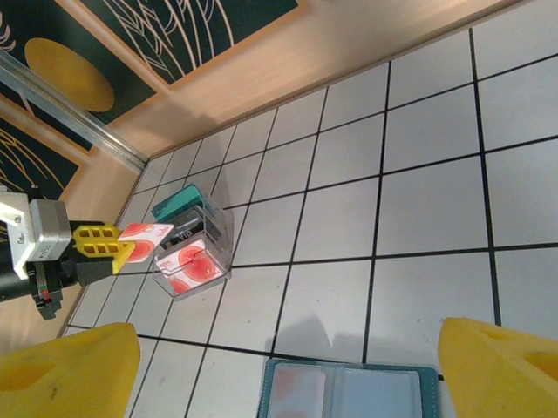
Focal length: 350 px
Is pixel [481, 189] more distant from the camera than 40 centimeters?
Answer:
No.
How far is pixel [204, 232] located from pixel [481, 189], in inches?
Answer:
12 inches.
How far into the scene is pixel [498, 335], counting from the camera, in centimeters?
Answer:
8 centimeters.
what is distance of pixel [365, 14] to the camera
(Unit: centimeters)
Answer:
47 centimeters.
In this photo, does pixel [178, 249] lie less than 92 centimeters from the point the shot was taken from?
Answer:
Yes.
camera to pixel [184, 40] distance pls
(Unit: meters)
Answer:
0.57 meters.
